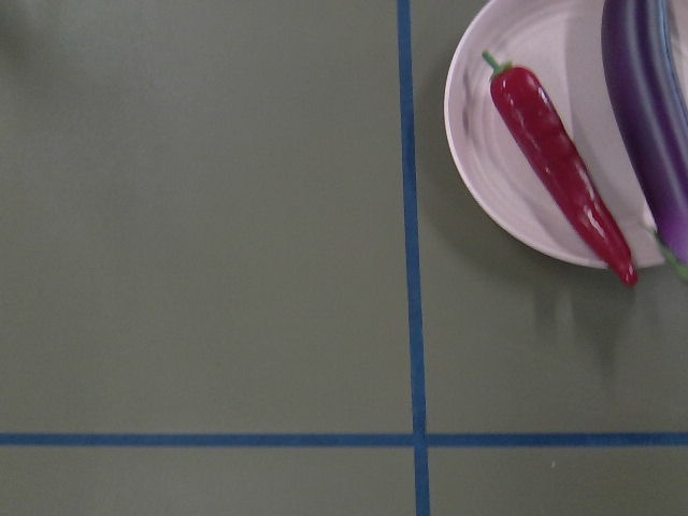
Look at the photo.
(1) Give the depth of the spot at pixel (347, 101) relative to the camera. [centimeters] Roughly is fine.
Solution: Depth: 39 centimeters.
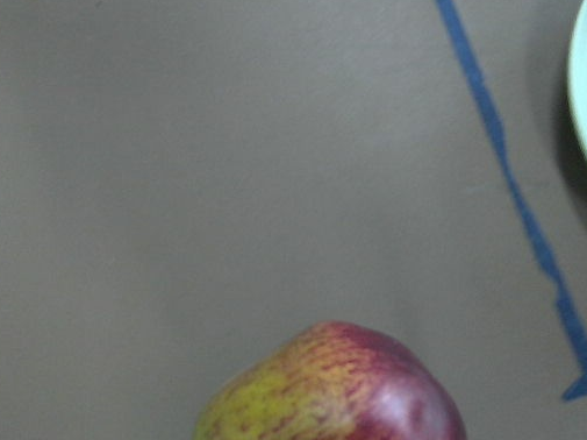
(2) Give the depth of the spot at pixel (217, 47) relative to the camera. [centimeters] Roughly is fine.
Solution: Depth: 35 centimeters.
